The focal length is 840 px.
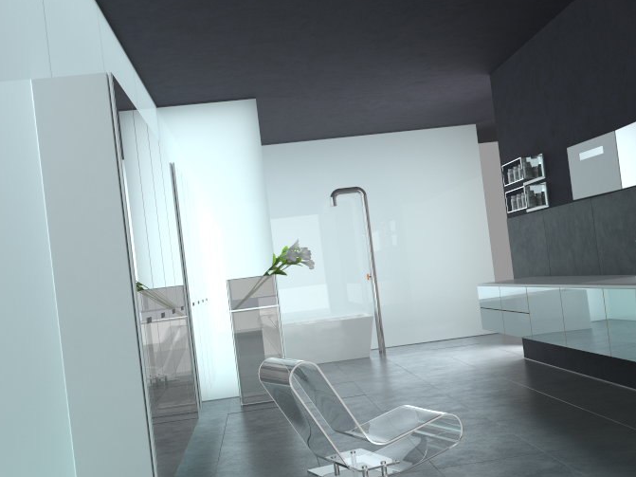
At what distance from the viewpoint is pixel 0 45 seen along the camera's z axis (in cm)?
382

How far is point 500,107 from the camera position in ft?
35.5

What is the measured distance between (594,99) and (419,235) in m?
7.09

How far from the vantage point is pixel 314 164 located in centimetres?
1479

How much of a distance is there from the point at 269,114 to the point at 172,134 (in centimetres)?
181

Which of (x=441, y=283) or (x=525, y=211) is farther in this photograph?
(x=441, y=283)

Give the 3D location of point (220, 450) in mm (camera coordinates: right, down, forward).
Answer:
(-852, 1858, 7358)

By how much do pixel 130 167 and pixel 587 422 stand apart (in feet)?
13.7

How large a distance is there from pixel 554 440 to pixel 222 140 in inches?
245

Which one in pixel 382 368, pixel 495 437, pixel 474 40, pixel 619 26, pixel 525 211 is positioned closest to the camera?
pixel 495 437

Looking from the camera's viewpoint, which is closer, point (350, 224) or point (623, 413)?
point (623, 413)

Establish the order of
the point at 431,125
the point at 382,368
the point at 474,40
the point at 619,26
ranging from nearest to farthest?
1. the point at 619,26
2. the point at 474,40
3. the point at 382,368
4. the point at 431,125

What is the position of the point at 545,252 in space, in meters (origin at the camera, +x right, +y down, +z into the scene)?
(2.65, 0.17, 9.69)

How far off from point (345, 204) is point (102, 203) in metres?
10.6

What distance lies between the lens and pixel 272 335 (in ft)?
32.7

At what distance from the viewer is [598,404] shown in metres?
7.26

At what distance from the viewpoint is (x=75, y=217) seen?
4282 millimetres

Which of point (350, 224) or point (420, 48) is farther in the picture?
point (350, 224)

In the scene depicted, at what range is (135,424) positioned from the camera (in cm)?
425

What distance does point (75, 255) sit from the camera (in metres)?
4.27

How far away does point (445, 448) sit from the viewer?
5890 mm

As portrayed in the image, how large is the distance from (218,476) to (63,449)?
248 centimetres

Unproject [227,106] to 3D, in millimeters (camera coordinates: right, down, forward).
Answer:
(-1163, -1687, 10871)
